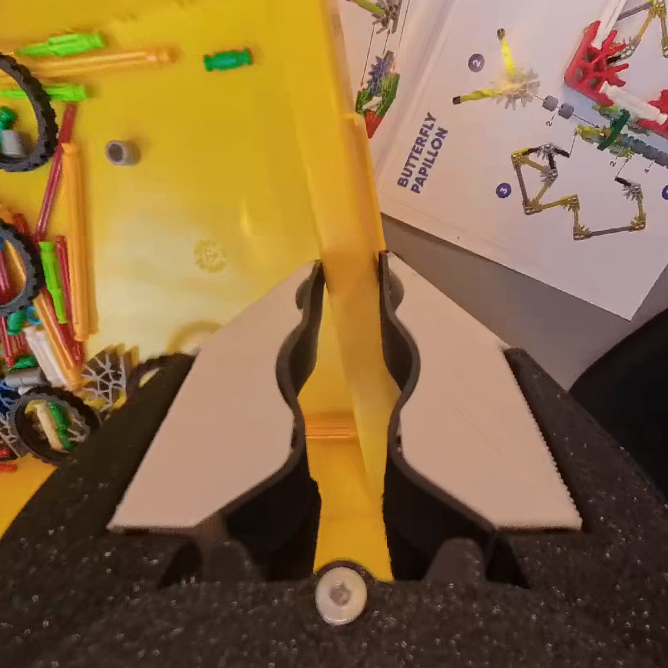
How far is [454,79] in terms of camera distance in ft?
0.605

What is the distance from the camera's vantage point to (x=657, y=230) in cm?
20.3

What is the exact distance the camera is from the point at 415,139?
195mm

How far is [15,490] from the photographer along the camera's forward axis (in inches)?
9.50

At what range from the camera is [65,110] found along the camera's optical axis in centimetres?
18.1

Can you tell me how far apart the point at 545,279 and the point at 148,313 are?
193 millimetres

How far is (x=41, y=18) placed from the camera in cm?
15.1

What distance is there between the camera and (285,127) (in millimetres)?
168

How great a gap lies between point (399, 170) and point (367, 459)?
12.7cm

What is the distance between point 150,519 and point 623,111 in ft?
0.753

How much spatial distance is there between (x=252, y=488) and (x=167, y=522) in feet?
0.040

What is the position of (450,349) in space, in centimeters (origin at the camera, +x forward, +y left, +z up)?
(9.7, -2.6, -0.3)

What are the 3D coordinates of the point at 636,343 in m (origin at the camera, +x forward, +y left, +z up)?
(0.216, -0.152, -0.004)

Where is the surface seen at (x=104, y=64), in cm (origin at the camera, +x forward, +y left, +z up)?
(16.7, 8.5, 10.2)

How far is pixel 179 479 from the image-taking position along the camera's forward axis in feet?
0.236

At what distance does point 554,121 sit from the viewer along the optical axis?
0.188 meters

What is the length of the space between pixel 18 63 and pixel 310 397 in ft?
0.576
